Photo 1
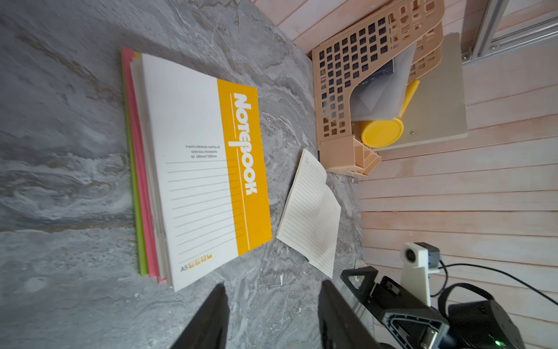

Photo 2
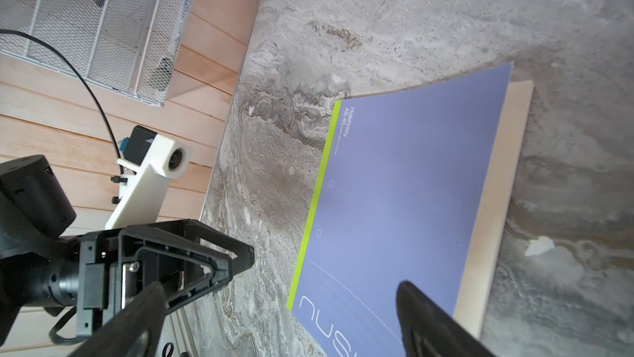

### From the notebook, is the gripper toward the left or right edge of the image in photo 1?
right

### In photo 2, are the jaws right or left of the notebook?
left

